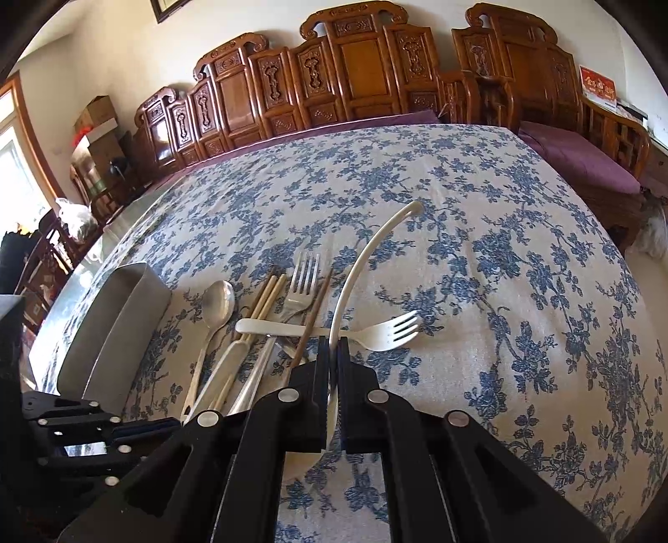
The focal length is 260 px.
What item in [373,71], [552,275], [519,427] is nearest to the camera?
[519,427]

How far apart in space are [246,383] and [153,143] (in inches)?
79.16

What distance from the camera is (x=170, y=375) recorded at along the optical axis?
0.20 meters

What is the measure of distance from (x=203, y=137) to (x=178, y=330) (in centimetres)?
151.4

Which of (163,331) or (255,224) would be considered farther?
(255,224)

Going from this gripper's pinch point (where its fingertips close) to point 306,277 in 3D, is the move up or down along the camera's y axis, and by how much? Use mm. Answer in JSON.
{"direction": "up", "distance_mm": 41}

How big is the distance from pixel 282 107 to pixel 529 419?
4.656ft

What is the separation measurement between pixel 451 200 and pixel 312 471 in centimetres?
30.5

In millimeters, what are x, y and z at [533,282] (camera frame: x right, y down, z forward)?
(178, 0, 177)

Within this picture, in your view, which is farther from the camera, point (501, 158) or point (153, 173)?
point (153, 173)

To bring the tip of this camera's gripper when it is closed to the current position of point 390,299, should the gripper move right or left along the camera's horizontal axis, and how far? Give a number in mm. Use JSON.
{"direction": "right", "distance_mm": 46}

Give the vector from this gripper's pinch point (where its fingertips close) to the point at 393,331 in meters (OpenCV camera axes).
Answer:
(0.043, -0.001, 0.049)

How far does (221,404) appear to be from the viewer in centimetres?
17.3

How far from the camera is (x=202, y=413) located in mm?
65

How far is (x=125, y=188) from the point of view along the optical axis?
132.4 cm

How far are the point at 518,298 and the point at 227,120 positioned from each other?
5.101ft

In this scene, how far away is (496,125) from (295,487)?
37.16 inches

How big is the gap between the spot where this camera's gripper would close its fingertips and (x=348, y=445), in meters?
0.07

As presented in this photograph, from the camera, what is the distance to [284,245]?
28.9 centimetres

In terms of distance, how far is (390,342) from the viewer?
0.572ft

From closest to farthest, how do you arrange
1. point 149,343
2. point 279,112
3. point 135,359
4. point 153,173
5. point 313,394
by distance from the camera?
point 313,394, point 135,359, point 149,343, point 279,112, point 153,173

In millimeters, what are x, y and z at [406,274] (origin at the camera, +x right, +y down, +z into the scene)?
(64, -6, 219)

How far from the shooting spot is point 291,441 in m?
0.06

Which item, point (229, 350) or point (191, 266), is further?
point (191, 266)

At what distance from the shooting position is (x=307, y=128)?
1.12 m

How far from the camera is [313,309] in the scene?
0.22 m

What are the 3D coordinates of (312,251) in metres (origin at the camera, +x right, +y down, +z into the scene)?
(-0.021, -0.032, 0.270)
